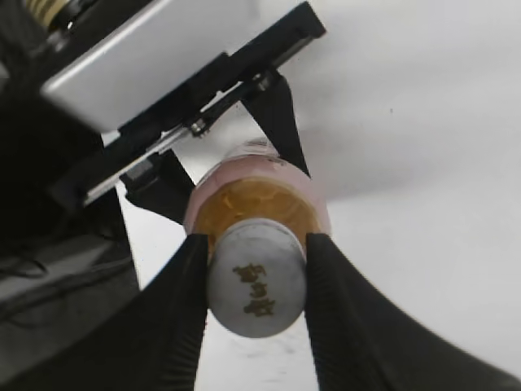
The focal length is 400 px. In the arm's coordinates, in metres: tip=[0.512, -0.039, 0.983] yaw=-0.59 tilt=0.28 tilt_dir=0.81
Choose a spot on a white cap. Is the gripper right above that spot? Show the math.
White cap: pixel (256, 279)
Spot straight below the gripper: (258, 264)
Error right in the image ~ -0.001 m
Error up in the image ~ 0.000 m
Image right, in the arm's axes = (cos(yaw), sin(yaw)) = (cos(-0.59), sin(-0.59)) = (0.831, -0.556)
Image up, in the arm's axes = (-sin(yaw), cos(yaw)) = (0.556, 0.831)
Move = error right * image right + error up * image up = -0.001 * (0.831, -0.556) + 0.000 * (0.556, 0.831) = (-0.001, 0.001) m
Goal = tip + move = (0.512, -0.039) + (-0.001, 0.001) = (0.511, -0.038) m
Distance to move = sqrt((-0.001)**2 + 0.001**2) = 0.001 m
Lined up (within 0.02 m)? 0.001 < 0.02, so yes
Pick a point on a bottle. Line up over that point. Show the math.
Bottle: pixel (253, 199)
Spot straight below the gripper: (258, 264)
Error right in the image ~ 0.000 m
Error up in the image ~ 0.014 m
Image right, in the arm's axes = (cos(yaw), sin(yaw)) = (cos(-0.59), sin(-0.59)) = (0.831, -0.556)
Image up, in the arm's axes = (-sin(yaw), cos(yaw)) = (0.556, 0.831)
Move = error right * image right + error up * image up = 0.000 * (0.831, -0.556) + 0.014 * (0.556, 0.831) = (0.008, 0.012) m
Goal = tip + move = (0.512, -0.039) + (0.008, 0.012) = (0.520, -0.027) m
Distance to move = sqrt(0.008**2 + 0.012**2) = 0.014 m
Lined up to begin with (within 0.02 m)? 0.014 < 0.02, so yes
